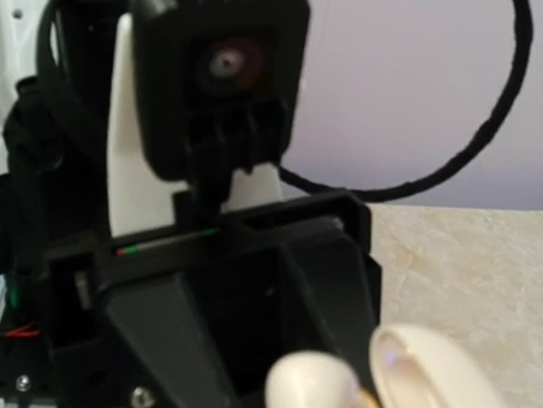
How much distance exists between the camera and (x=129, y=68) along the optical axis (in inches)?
5.60

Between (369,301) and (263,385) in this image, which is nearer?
(369,301)

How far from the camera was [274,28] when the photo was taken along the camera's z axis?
0.387 feet

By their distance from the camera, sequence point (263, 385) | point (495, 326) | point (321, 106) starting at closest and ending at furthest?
point (263, 385) → point (495, 326) → point (321, 106)

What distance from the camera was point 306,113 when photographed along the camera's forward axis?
0.680 metres

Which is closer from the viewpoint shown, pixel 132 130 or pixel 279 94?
pixel 279 94

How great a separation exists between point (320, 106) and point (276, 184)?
50.2cm

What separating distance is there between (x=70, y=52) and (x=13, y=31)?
0.100 m

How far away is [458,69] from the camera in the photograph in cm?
65.7

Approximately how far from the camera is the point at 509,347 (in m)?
0.538

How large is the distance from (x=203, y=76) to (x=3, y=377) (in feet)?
1.342

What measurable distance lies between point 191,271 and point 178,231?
2.2 cm

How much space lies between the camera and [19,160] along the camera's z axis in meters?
0.289

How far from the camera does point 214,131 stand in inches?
5.26

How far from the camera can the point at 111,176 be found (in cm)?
16.4

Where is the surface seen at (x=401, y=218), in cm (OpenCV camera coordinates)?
(14.7, 1.6, 68.1)

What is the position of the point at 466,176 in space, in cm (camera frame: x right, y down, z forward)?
(24.7, -3.5, 75.3)

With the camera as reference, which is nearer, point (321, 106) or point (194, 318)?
point (194, 318)

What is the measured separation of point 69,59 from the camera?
0.207 metres

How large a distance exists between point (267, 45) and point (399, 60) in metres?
0.558

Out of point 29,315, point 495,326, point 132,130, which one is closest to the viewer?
point 132,130

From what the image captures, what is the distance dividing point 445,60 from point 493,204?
0.762 ft

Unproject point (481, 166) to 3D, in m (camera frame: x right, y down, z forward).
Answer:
(0.263, -0.046, 0.744)
